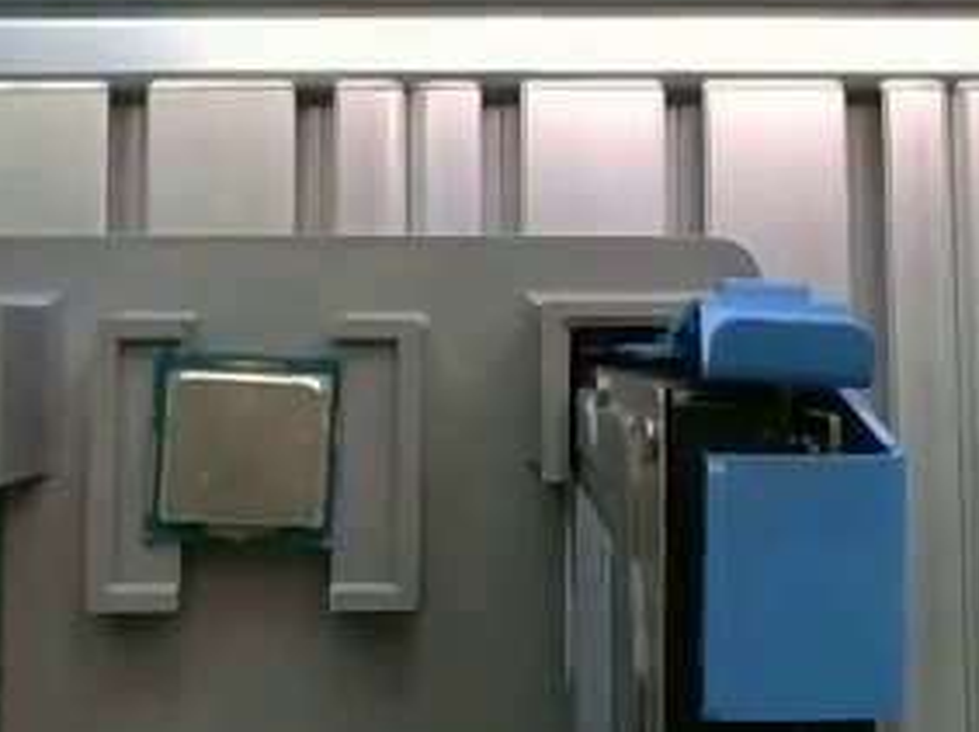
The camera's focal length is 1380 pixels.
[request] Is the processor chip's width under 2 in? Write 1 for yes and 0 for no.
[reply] 1
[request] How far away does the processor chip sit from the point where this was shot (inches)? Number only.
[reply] 10.5
